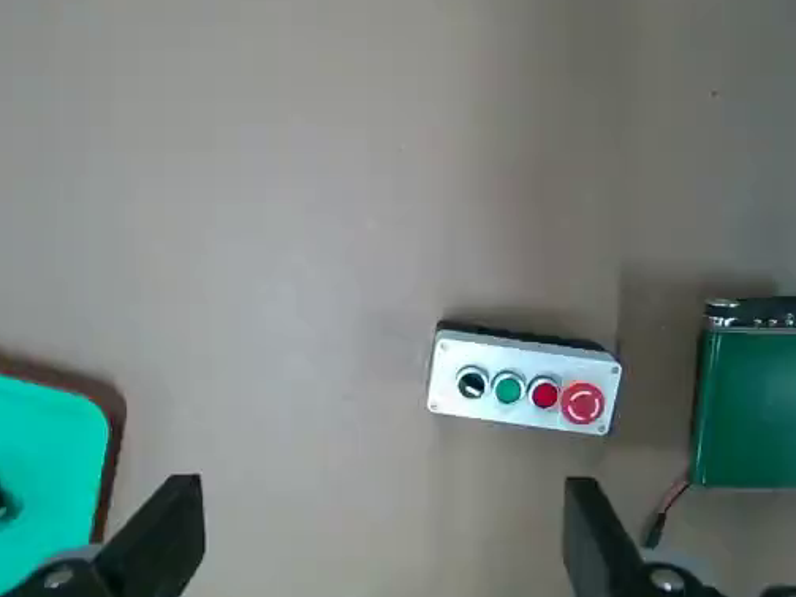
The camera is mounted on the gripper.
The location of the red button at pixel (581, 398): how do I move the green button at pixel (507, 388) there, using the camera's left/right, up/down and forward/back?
Right 6.5 centimeters, down 0.8 centimeters and back 0.6 centimeters

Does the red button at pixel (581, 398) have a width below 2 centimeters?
Nope

